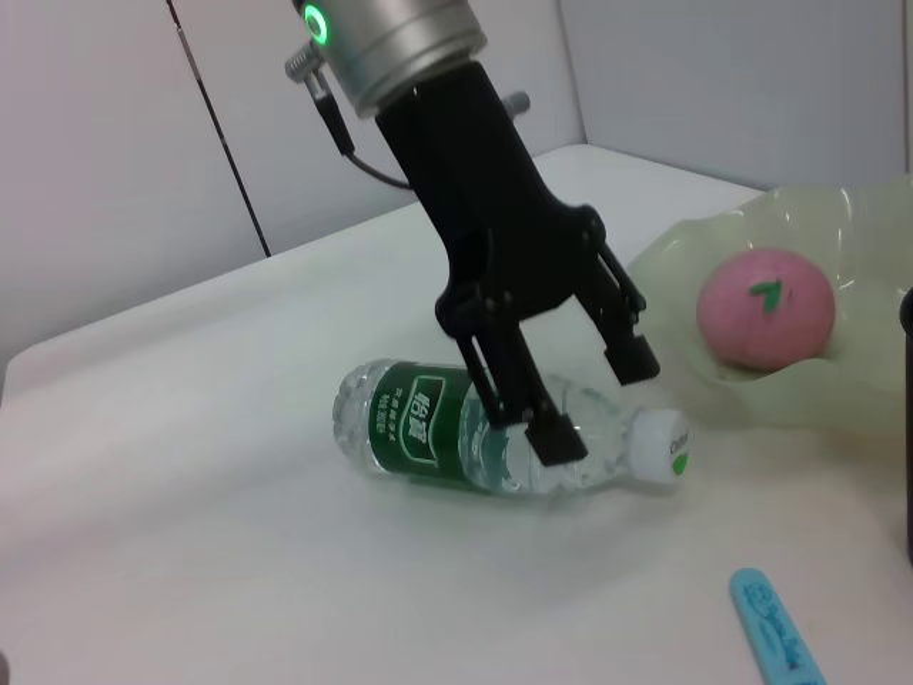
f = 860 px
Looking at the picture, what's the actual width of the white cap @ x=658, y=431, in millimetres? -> 25 mm or so.
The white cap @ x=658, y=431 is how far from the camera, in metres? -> It's 0.368 m away.
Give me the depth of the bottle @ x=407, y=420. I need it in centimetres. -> Approximately 41.4 cm.
